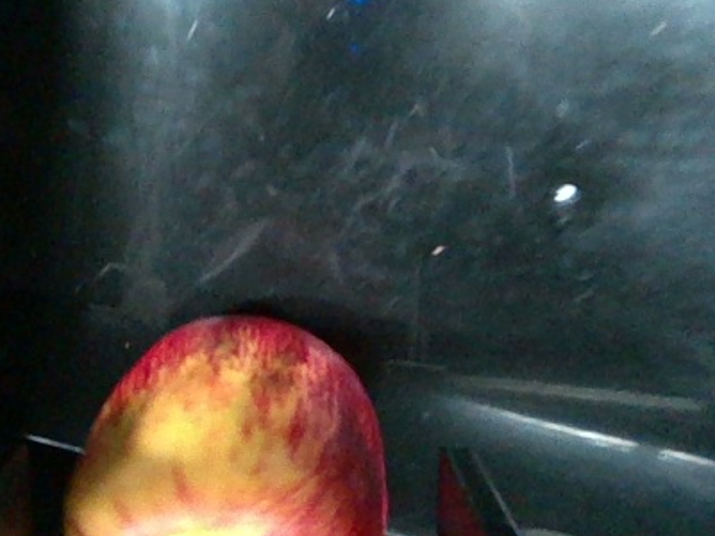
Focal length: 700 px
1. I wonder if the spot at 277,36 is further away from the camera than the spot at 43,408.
no
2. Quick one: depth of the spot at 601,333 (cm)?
18 centimeters
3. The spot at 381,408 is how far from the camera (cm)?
19 centimeters
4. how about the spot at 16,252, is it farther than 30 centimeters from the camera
no
